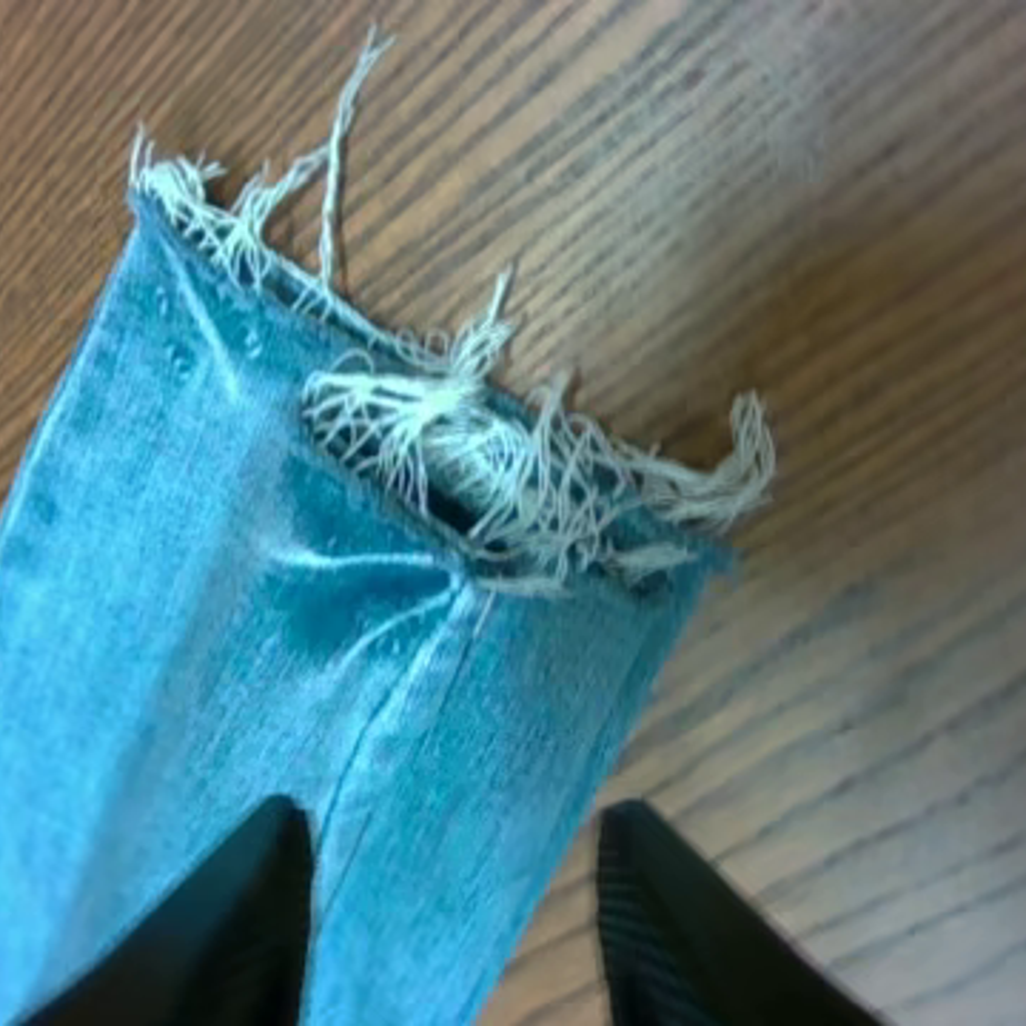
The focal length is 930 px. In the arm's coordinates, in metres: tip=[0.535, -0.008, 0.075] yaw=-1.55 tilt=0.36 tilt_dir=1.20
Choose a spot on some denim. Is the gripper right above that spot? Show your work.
Denim: pixel (240, 639)
Going straight down, the gripper lands at: (594, 587)
Offset right in the image ≈ -0.076 m
Offset up in the image ≈ -0.023 m
Image right, in the arm's axes = (cos(yaw), sin(yaw)) = (cos(-1.55), sin(-1.55)) = (0.021, -1.000)
Image up, in the arm's axes = (-sin(yaw), cos(yaw)) = (1.000, 0.021)
Move = offset right × image right + offset up × image up = -0.076 × (0.021, -1.000) + (-0.023) × (1.000, 0.021) = (-0.025, 0.076) m
Target = tip + move = (0.535, -0.008) + (-0.025, 0.076) = (0.510, 0.068) m
Length of the move = √((-0.025)² + 0.076²) = 0.080 m
Lined up (within 0.02 m)? 0.080 ≥ 0.02, so no
